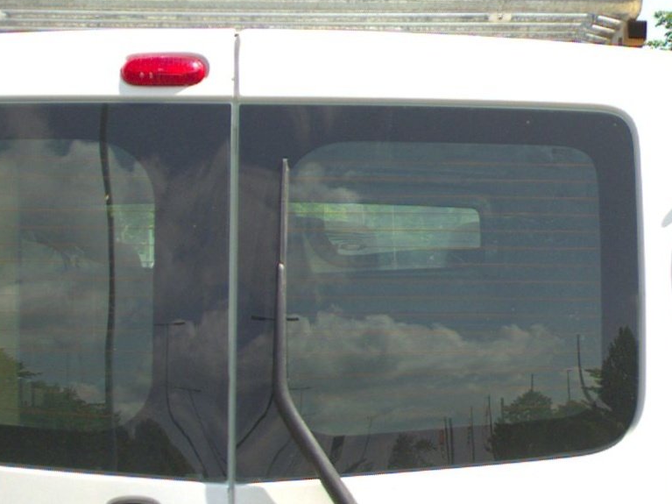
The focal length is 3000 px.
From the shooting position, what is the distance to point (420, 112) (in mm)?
4928

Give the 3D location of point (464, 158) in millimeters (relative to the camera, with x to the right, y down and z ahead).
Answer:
(211, -152, 4911)

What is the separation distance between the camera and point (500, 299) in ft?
23.2

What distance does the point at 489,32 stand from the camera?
5125mm

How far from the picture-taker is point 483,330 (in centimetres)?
708

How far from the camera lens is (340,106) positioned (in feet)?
16.3

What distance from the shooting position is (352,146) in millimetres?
4957

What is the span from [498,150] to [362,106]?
243 millimetres

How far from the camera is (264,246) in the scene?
16.3ft

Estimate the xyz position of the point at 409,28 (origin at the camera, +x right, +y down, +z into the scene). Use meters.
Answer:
(0.13, -0.38, 5.13)

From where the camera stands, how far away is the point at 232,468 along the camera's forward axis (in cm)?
484

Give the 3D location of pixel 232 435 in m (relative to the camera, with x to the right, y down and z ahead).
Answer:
(-0.17, 0.29, 4.82)

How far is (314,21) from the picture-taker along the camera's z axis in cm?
512

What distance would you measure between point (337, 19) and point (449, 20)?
189 mm
